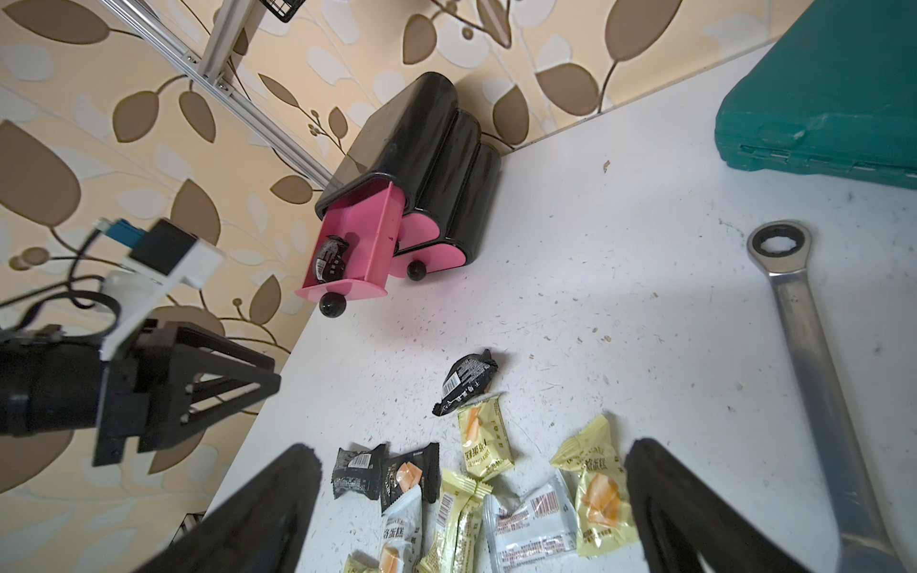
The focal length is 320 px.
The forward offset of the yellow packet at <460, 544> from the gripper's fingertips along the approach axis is 8 cm.
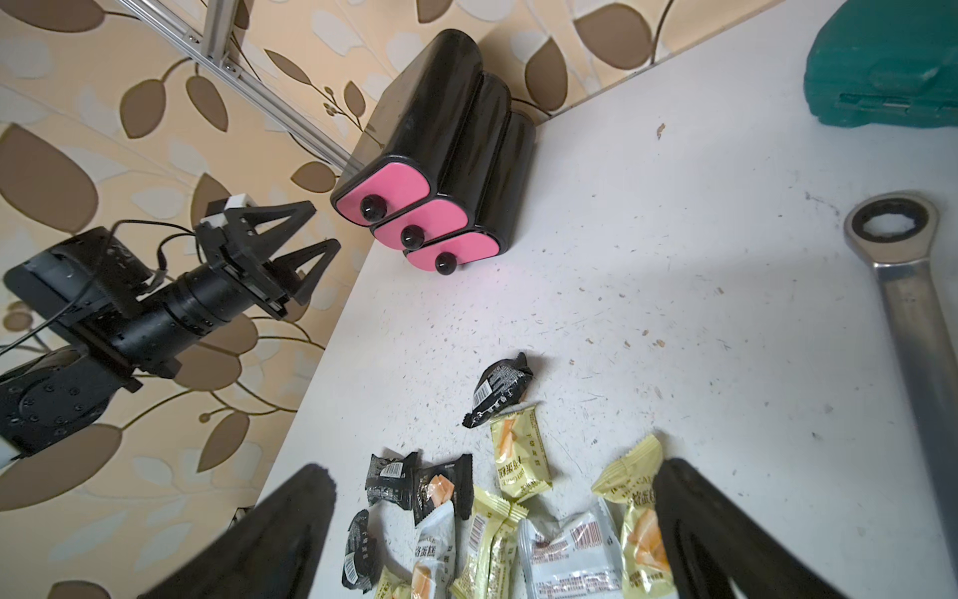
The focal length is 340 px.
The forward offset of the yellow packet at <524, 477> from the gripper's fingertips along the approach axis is 12 cm.
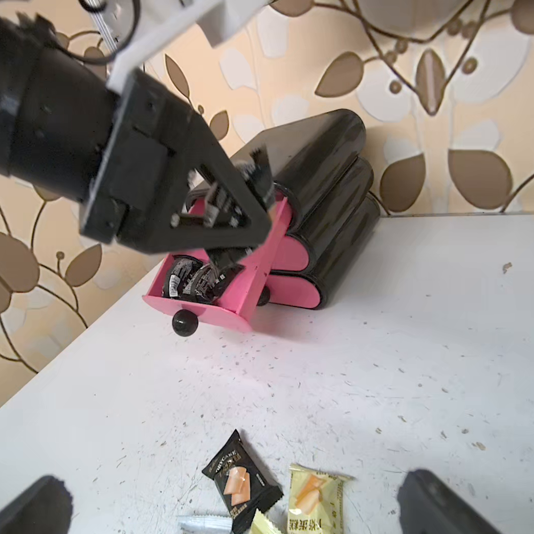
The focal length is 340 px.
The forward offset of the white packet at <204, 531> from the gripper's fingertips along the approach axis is 13 cm.
